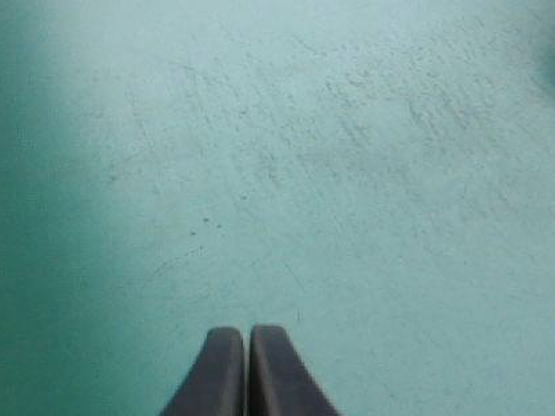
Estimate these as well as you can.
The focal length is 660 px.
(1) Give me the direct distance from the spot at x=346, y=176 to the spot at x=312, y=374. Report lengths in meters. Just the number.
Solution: 0.151
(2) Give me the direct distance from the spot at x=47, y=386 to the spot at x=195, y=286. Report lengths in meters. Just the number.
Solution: 0.091
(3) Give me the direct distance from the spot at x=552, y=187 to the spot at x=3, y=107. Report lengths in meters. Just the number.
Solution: 0.396
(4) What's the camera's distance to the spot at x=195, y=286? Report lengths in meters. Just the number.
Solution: 0.365
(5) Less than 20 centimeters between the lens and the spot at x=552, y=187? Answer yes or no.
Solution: no
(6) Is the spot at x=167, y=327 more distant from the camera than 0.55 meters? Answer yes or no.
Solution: no
